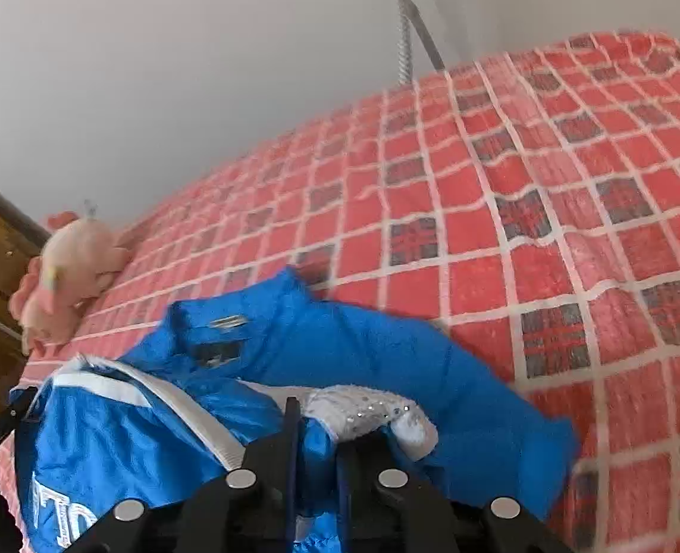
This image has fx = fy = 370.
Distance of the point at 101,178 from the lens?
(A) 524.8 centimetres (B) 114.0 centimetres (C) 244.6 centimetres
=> B
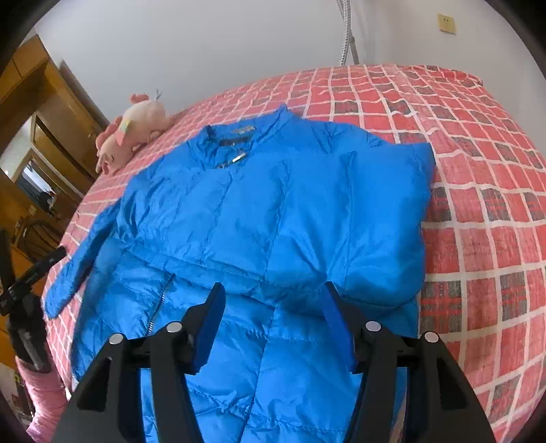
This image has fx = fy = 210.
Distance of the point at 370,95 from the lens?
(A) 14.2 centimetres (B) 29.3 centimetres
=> B
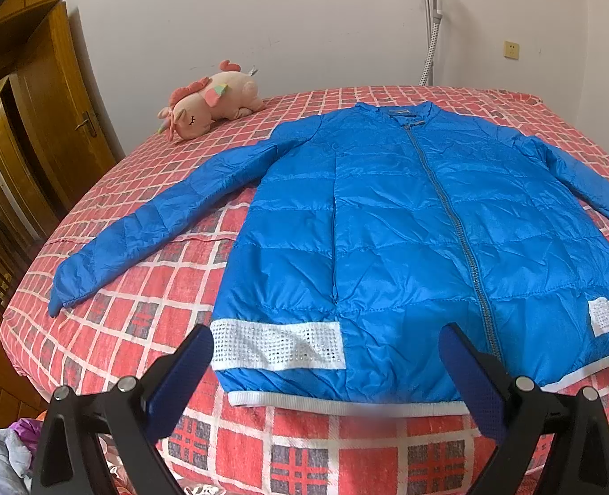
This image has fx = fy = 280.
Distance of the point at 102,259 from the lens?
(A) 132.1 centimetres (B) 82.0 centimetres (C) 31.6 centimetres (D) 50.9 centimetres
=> C
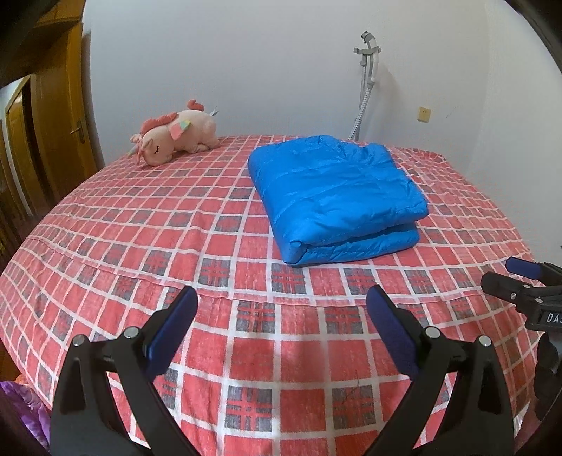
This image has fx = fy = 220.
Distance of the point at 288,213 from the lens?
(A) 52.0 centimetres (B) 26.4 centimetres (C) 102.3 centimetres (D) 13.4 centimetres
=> B
